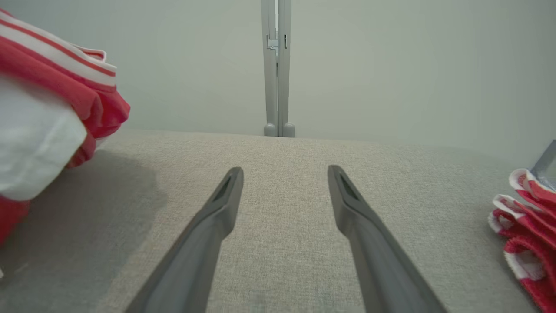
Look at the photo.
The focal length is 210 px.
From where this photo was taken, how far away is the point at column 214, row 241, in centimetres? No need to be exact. Its depth is about 7 centimetres.
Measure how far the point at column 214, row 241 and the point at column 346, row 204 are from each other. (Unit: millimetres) ~52 millimetres
